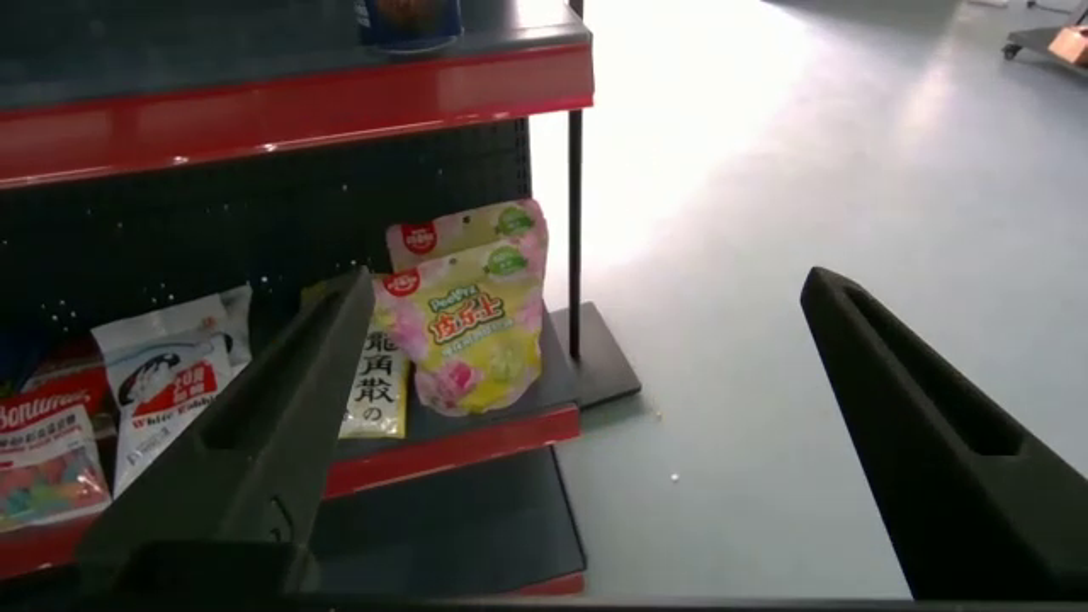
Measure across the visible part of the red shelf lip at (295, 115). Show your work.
Actual span ≈ 3.8 cm
Edge pixels: (291, 79), (299, 146)
Apparent span = √((299 - 291)² + (146 - 79)²) = 67 px
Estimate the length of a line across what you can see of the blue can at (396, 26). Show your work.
Actual span ≈ 6.1 cm
Edge pixels: (359, 26), (461, 26)
Apparent span = 461 - 359 = 102 px
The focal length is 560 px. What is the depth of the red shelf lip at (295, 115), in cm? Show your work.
Distance from the camera = focal length × actual span / apparent span = 560 × 3.8 / 67 = 31.8 cm
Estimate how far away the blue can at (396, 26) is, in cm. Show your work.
Distance from the camera = focal length × actual span / apparent span = 560 × 6.1 / 102 = 33.5 cm
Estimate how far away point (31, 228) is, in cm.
69.0
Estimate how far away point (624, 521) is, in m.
1.169
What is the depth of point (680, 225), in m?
1.774
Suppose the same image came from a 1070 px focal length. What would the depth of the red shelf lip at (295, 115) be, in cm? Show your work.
Distance from the camera = focal length × actual span / apparent span = 1070 × 3.8 / 67 = 60.7 cm
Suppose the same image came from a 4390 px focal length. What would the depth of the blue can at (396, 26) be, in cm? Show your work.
Distance from the camera = focal length × actual span / apparent span = 4390 × 6.1 / 102 = 262.5 cm
